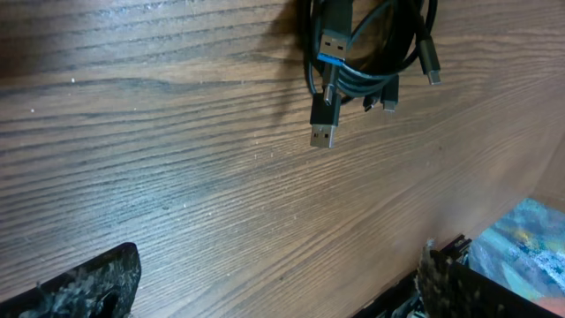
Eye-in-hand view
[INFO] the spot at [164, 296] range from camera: 196 mm
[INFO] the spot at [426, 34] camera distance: 183 mm
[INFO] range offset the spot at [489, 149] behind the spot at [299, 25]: 276 mm
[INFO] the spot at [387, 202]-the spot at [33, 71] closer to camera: the spot at [33, 71]
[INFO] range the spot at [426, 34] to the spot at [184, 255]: 214 mm
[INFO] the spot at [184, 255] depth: 191 mm
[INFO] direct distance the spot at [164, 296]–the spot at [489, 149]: 487 mm
